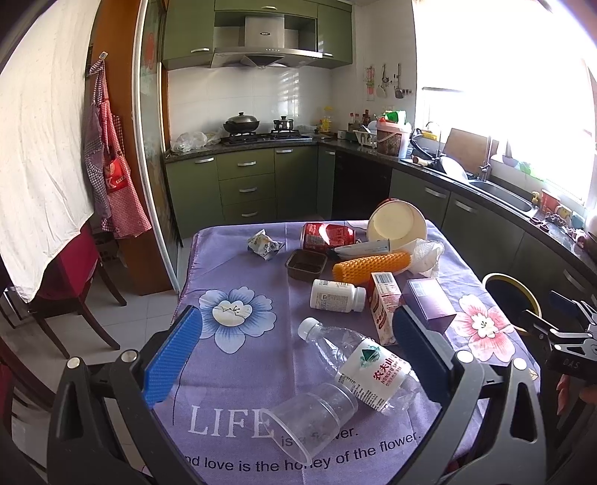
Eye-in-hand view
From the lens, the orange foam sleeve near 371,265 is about 36.8cm away.
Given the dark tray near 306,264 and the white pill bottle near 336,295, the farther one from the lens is the dark tray.
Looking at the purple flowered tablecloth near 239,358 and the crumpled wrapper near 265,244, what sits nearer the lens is the purple flowered tablecloth.
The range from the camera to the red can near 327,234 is 46.7cm.
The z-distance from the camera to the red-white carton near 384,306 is 29.5cm.
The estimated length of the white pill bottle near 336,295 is 8.3cm.
